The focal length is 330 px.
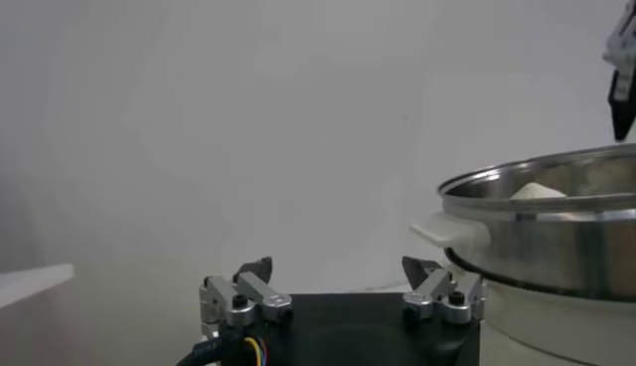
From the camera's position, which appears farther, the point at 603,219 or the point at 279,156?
the point at 279,156

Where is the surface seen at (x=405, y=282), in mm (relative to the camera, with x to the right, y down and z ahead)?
(175, 199, 672)

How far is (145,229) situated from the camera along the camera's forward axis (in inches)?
25.12

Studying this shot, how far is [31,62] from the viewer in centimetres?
60.0

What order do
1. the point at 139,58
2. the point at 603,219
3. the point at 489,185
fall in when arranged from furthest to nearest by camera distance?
1. the point at 139,58
2. the point at 489,185
3. the point at 603,219

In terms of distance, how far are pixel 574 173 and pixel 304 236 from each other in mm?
451

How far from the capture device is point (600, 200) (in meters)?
0.219

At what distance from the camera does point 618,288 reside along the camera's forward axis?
22.2 cm

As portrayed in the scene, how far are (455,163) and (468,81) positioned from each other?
164 mm

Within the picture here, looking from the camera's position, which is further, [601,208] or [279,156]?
[279,156]

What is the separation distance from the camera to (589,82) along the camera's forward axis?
25.58 inches

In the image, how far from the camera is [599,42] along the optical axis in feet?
2.107

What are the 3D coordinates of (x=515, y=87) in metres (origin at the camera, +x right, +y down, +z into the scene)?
(0.388, -0.197, 0.646)

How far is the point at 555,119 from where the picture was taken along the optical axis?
0.656 m

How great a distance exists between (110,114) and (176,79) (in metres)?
0.142

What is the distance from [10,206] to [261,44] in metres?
0.576

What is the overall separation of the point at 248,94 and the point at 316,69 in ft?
0.454

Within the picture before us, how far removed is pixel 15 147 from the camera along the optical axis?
0.613 meters

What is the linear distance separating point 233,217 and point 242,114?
20.0 cm

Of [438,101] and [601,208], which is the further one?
[438,101]

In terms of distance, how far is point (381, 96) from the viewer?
2.088 feet

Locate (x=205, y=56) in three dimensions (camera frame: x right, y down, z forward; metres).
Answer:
(-0.218, -0.244, 0.612)

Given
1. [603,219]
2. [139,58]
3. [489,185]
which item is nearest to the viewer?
[603,219]
